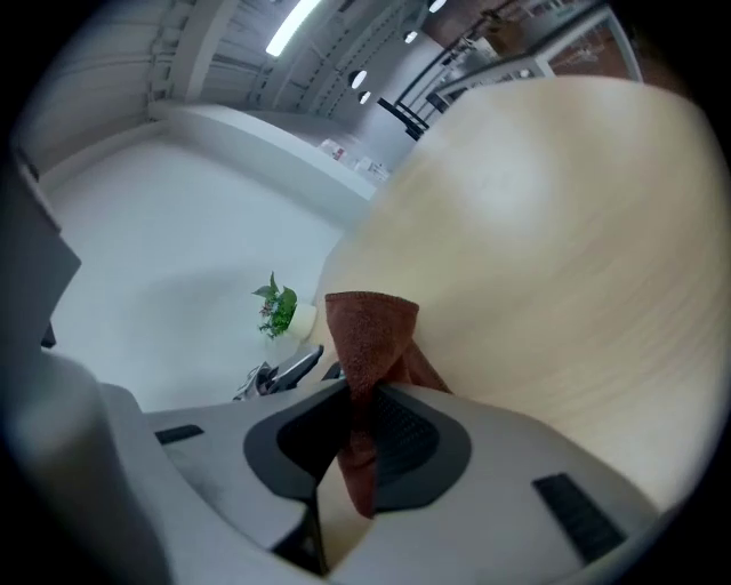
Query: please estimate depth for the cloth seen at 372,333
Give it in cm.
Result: It's about 10.1 cm away.
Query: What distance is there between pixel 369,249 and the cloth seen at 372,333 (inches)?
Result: I'd say 14.6 in.
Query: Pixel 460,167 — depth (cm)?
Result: It's about 24.6 cm away.
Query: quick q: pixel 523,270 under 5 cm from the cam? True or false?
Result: False.
